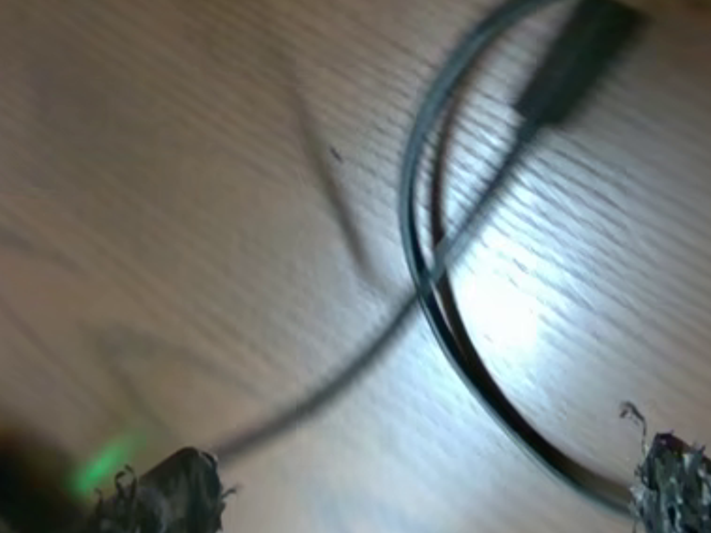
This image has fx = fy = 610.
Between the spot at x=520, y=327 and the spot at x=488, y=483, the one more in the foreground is the spot at x=520, y=327.
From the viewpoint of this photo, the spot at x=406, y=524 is 21.9 cm away.
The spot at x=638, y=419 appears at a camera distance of 15.3 cm.
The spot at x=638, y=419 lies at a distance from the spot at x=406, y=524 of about 10.3 cm.
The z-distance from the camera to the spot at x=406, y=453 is 20.3 cm.
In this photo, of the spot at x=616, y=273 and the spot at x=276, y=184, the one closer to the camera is the spot at x=616, y=273.
